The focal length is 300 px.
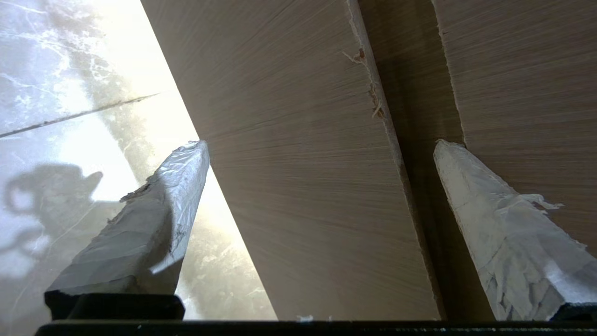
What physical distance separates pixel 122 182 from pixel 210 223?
0.16 meters

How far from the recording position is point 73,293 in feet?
0.20

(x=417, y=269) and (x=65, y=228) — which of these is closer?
(x=417, y=269)

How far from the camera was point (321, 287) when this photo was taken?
0.24 m

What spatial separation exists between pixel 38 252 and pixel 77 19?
33.4 cm

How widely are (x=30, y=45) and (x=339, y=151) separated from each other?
0.49 m

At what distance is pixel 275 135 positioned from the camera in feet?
0.65

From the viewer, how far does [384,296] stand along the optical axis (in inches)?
7.05

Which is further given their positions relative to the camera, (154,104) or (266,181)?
(154,104)

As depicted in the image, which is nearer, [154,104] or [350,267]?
[350,267]

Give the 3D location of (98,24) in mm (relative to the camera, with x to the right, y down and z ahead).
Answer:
(-304, -217, 452)

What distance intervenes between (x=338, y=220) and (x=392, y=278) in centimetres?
4.3

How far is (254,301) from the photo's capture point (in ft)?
1.91

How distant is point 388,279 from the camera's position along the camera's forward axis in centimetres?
16.9

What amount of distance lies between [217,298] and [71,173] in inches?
12.23

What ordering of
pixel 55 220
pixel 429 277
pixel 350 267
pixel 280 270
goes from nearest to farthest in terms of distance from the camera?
pixel 429 277 → pixel 350 267 → pixel 280 270 → pixel 55 220

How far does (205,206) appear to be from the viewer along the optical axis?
0.54 metres

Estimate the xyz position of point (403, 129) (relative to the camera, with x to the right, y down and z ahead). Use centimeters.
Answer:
(4.6, -1.7, 13.3)

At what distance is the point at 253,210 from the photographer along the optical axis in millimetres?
284

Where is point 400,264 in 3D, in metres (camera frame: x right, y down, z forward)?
(0.053, 0.051, 0.157)

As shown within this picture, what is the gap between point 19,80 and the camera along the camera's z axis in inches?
15.72

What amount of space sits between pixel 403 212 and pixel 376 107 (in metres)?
0.05

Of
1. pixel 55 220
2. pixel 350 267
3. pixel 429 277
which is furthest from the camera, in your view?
pixel 55 220
